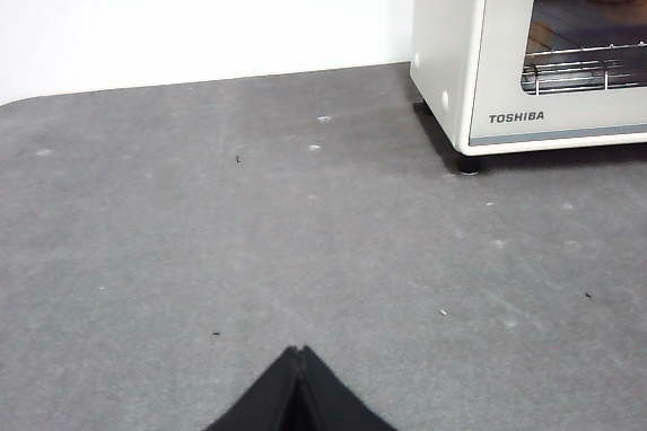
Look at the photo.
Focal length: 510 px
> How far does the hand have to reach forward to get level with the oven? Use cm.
28.8 centimetres
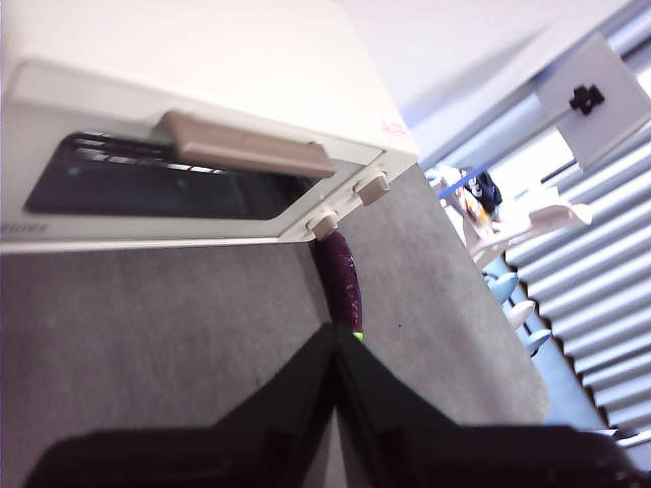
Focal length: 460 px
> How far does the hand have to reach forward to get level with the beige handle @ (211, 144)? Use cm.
16.3 centimetres
